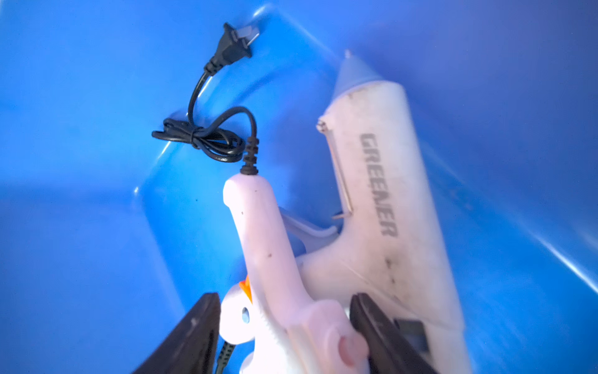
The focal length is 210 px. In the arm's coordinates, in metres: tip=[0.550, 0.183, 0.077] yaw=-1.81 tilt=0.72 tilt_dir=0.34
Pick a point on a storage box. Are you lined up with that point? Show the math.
Storage box: pixel (81, 161)
Going straight down, the gripper lands at: (327, 273)
Gap right in the image: about -0.218 m
Gap up in the image: about 0.083 m
Image right, in the arm's axes = (cos(yaw), sin(yaw)) = (cos(-1.81), sin(-1.81)) = (-0.237, -0.972)
Image up, in the arm's axes = (-sin(yaw), cos(yaw)) = (0.972, -0.237)
Move = gap right * image right + gap up * image up = -0.218 * (-0.237, -0.972) + 0.083 * (0.972, -0.237) = (0.132, 0.192) m
Target = tip + move = (0.550, 0.183) + (0.132, 0.192) = (0.682, 0.375) m
Distance to move = sqrt(0.132^2 + 0.192^2) = 0.233 m
Lined up (within 0.02 m)? 0.233 >= 0.02, so no
